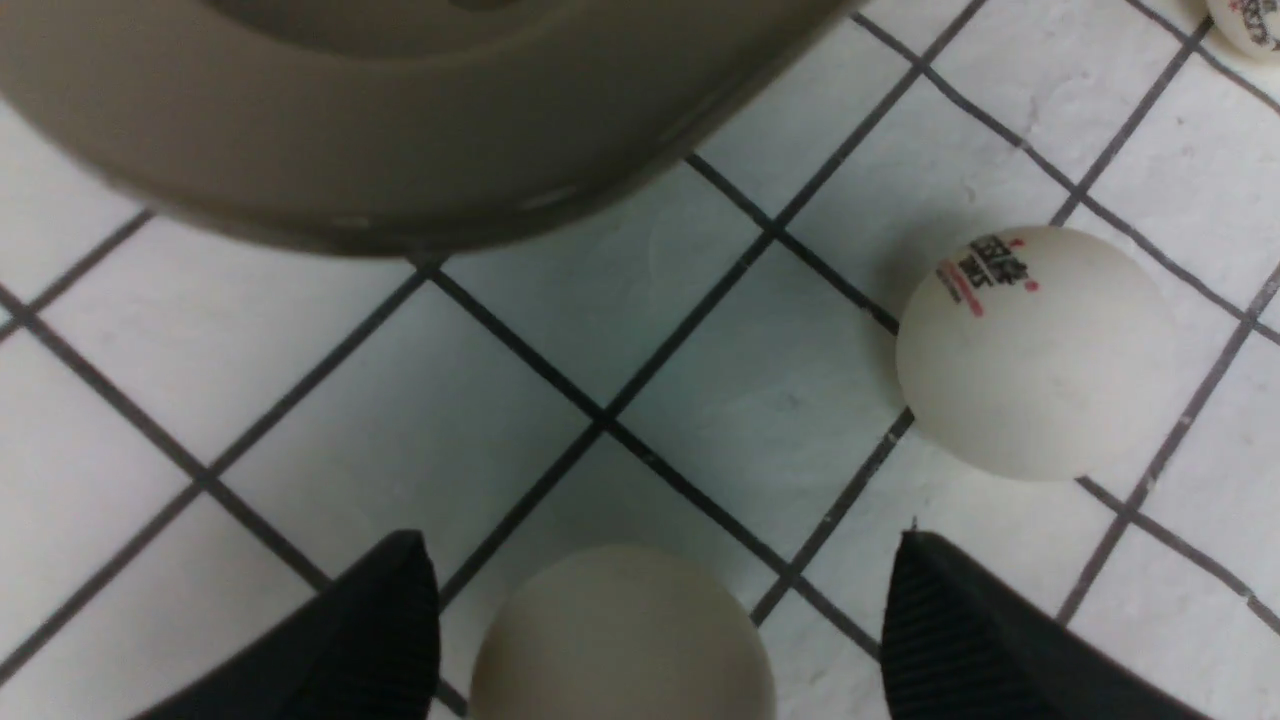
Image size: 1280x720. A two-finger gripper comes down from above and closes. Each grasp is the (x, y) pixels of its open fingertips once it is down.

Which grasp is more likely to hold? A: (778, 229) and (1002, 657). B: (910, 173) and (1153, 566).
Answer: B

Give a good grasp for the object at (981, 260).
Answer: [[884, 232], [1088, 542]]

